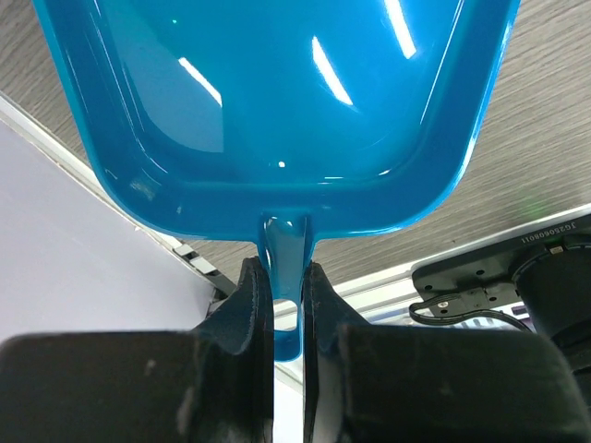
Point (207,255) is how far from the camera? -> 295 mm
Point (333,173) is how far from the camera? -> 135 mm
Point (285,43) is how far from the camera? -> 114 mm
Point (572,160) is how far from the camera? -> 211 mm
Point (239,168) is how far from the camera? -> 134 mm
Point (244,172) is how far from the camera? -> 134 mm
